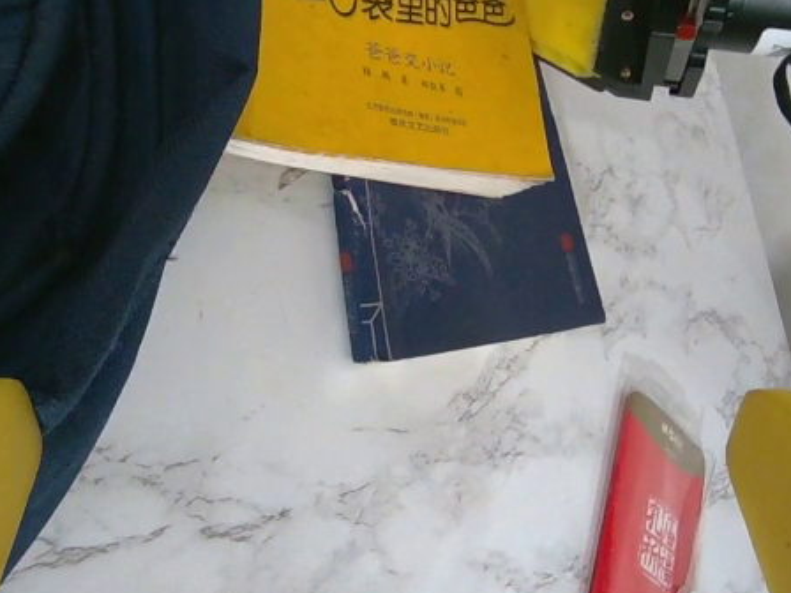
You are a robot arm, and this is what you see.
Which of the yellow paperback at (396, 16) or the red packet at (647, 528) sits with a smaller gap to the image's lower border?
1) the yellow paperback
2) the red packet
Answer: 2)
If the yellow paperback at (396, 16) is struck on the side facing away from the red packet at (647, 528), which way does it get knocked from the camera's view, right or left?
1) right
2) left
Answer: 1)
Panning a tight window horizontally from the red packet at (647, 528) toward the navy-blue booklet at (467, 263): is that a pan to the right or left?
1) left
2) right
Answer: 1)
